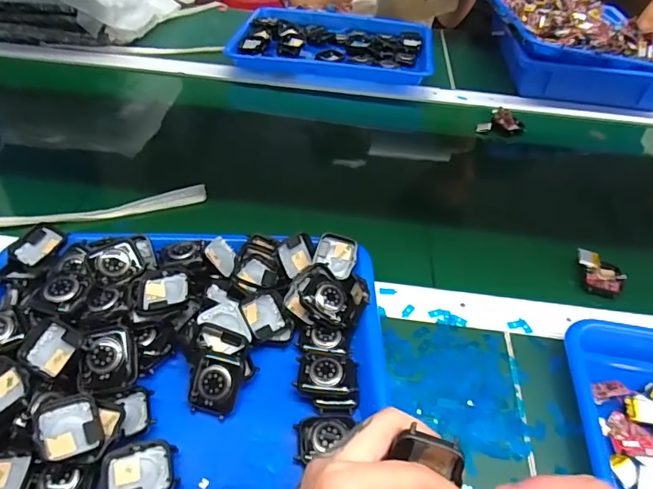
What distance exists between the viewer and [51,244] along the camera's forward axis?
0.422 metres

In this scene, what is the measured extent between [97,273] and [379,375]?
0.245m

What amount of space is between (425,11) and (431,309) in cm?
79.9

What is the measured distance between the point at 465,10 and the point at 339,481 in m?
1.097

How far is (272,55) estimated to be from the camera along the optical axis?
76.8 centimetres

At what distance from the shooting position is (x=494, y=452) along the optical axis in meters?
0.350

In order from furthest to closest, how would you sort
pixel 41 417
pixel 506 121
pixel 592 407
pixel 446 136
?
pixel 446 136 > pixel 506 121 > pixel 592 407 > pixel 41 417

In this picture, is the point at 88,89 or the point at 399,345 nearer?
the point at 399,345

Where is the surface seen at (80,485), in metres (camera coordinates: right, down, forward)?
(-0.159, 0.156, 0.307)

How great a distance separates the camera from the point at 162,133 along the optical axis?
2.576 metres

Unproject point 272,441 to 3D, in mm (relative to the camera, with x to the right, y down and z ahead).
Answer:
(-39, 145, 348)

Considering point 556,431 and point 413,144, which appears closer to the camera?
point 556,431

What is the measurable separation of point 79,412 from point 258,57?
1.929 ft

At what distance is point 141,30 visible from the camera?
2.638ft

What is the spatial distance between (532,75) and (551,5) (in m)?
0.185

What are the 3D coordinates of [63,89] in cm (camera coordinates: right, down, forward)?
(-46.8, -27.7, 84.5)

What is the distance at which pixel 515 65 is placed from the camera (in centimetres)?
76.2

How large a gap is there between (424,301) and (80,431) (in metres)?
0.297

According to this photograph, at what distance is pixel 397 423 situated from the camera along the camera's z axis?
0.834 feet

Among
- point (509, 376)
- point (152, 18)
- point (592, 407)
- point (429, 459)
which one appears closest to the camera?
point (429, 459)

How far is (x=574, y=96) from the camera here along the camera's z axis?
0.744 metres

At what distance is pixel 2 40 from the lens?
77.9cm

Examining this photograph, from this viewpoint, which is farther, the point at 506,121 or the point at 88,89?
the point at 88,89
